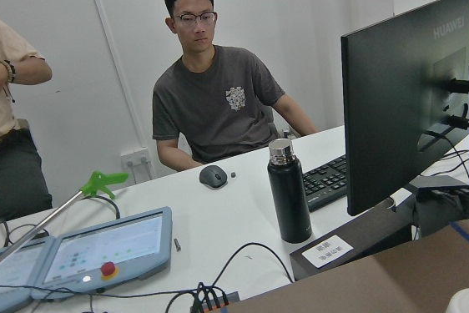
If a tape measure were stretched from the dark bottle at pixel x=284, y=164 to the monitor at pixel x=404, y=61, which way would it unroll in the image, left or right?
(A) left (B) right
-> B
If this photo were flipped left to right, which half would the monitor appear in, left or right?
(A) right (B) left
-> B
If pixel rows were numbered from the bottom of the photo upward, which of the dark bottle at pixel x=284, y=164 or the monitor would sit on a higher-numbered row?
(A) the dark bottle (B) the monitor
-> B
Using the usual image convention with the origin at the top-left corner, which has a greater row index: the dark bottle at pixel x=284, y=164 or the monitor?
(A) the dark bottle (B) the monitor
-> A
